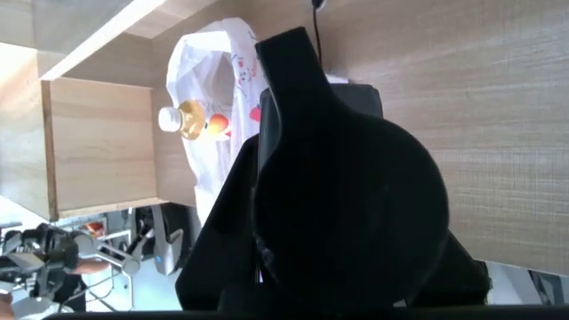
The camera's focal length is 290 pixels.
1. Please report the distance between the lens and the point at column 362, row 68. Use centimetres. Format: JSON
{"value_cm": 42.9}
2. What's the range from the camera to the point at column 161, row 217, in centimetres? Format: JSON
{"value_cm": 210.6}
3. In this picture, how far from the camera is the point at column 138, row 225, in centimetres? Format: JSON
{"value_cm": 227.0}
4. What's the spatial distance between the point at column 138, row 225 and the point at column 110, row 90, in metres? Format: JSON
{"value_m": 1.810}
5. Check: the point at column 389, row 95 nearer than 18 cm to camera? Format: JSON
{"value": false}
